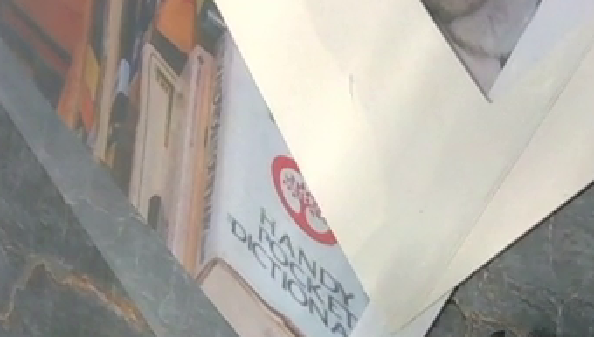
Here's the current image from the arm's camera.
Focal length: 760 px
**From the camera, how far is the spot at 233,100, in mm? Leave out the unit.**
211

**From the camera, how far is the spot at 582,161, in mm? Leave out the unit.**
139

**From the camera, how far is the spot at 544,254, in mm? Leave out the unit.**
144

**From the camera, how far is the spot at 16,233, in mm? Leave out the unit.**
312

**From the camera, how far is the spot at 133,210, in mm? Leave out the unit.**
249

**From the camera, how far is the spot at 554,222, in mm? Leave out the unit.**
143

